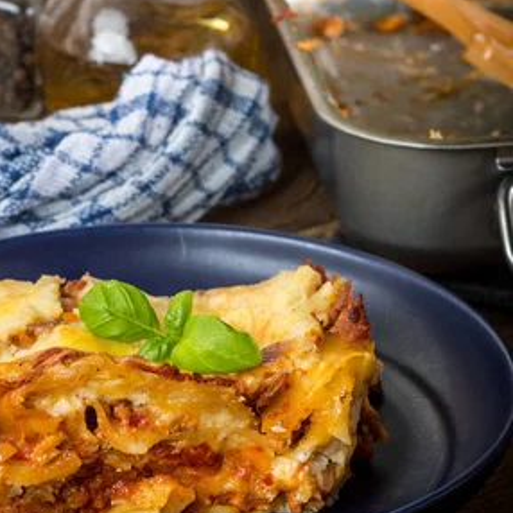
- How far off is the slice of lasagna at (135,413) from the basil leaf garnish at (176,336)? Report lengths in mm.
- 25 mm
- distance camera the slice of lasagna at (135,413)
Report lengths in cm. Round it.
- 64 cm
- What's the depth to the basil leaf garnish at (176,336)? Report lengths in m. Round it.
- 0.65 m
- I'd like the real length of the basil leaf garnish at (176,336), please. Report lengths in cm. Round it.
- 5 cm
